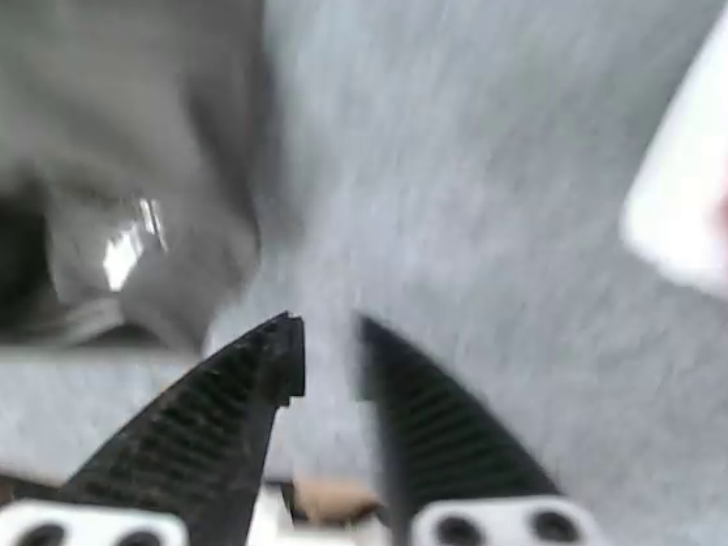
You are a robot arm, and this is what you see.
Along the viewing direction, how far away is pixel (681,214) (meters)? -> About 0.15 meters
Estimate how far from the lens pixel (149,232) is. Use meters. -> About 0.18 meters
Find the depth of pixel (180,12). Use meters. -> About 0.14 meters
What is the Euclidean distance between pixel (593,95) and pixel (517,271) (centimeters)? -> About 6 centimeters
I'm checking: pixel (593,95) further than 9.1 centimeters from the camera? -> Yes
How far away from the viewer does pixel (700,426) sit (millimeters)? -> About 234 millimeters
